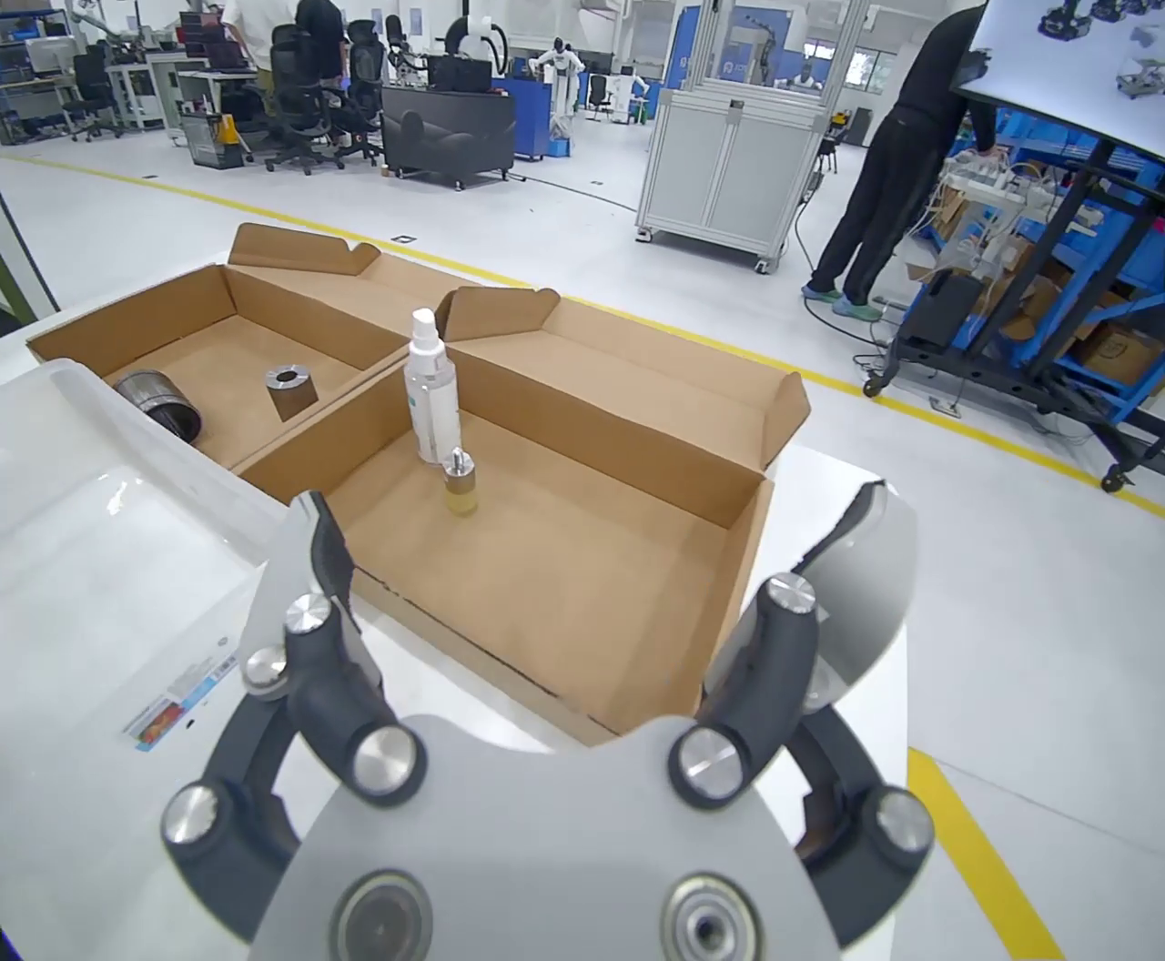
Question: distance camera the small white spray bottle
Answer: 33.4 centimetres

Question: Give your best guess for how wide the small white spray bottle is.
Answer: 3.9 centimetres

